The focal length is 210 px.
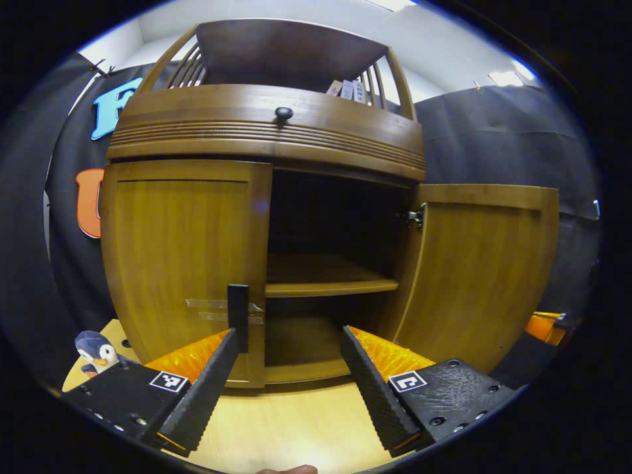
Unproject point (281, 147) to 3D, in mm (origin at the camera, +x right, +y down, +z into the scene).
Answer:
(-45, -141, 264)

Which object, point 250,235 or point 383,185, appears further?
point 383,185

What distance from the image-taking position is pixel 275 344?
19.99 inches

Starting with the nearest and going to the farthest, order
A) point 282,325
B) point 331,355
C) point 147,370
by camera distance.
point 147,370 → point 331,355 → point 282,325

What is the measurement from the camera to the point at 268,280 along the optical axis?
13.60 inches

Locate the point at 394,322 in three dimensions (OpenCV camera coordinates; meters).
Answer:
(0.166, 0.199, 0.381)

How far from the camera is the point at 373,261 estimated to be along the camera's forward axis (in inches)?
18.26

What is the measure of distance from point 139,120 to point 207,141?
137 millimetres

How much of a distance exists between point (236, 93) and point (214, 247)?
26.6 cm

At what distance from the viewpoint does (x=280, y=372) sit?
397mm

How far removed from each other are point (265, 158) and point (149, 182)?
0.170 meters

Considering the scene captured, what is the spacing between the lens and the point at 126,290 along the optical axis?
0.221 metres

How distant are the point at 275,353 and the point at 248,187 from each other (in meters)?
0.468

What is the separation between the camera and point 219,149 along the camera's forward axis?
236 millimetres

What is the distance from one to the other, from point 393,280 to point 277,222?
343 mm

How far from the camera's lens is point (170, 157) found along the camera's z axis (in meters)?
0.218

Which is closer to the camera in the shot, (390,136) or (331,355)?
(390,136)

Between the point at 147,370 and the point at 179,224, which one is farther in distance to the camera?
the point at 179,224

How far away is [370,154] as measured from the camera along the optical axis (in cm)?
30.6

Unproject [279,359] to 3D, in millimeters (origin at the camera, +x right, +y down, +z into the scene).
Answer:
(-85, 355, 445)

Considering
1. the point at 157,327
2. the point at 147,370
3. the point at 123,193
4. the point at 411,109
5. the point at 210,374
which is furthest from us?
the point at 411,109

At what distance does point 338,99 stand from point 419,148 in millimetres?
182

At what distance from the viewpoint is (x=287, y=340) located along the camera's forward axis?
537mm
